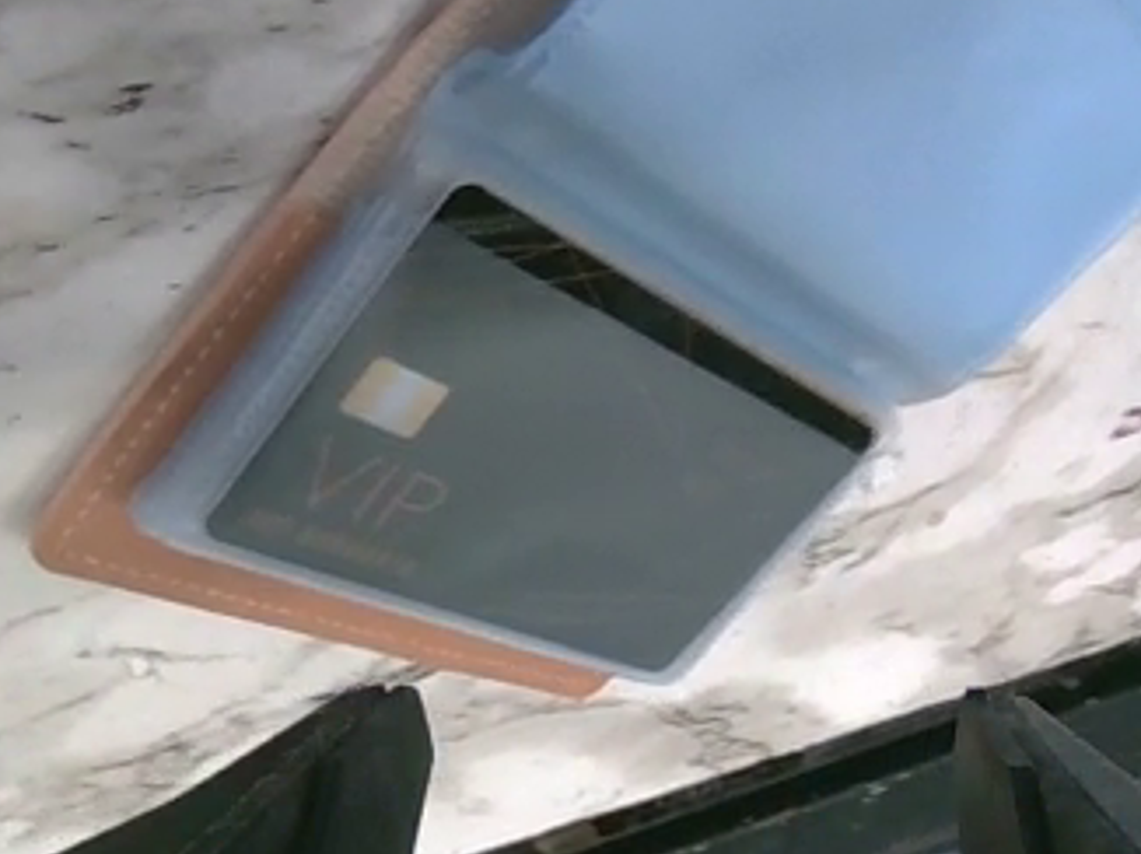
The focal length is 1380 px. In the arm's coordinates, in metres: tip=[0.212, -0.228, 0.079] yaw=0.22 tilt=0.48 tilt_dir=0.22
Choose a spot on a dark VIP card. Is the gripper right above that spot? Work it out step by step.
Dark VIP card: at (530, 453)
Where the gripper would land: (521, 443)
Offset right in the image ≈ 0.002 m
Offset up in the image ≈ -0.002 m
Image right, in the arm's axes = (cos(yaw), sin(yaw)) = (cos(0.22), sin(0.22)) = (0.976, 0.218)
Image up, in the arm's axes = (-sin(yaw), cos(yaw)) = (-0.218, 0.976)
Move = offset right * image right + offset up * image up = 0.002 * (0.976, 0.218) + (-0.002) * (-0.218, 0.976) = (0.002, -0.002) m
Target = tip + move = (0.212, -0.228) + (0.002, -0.002) = (0.214, -0.230) m
Length of the move = sqrt(0.002^2 + (-0.002)^2) = 0.003 m
Lined up (within 0.02 m)? 0.003 < 0.02, so yes
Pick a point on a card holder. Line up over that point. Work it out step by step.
Card holder: at (894, 61)
Where the gripper would land: (521, 443)
Offset right in the image ≈ 0.051 m
Offset up in the image ≈ 0.041 m
Image right, in the arm's axes = (cos(yaw), sin(yaw)) = (cos(0.22), sin(0.22)) = (0.976, 0.218)
Image up, in the arm's axes = (-sin(yaw), cos(yaw)) = (-0.218, 0.976)
Move = offset right * image right + offset up * image up = 0.051 * (0.976, 0.218) + 0.041 * (-0.218, 0.976) = (0.041, 0.051) m
Target = tip + move = (0.212, -0.228) + (0.041, 0.051) = (0.253, -0.177) m
Length of the move = sqrt(0.041^2 + 0.051^2) = 0.065 m
Already lined up (within 0.02 m)? 0.065 >= 0.02, so no
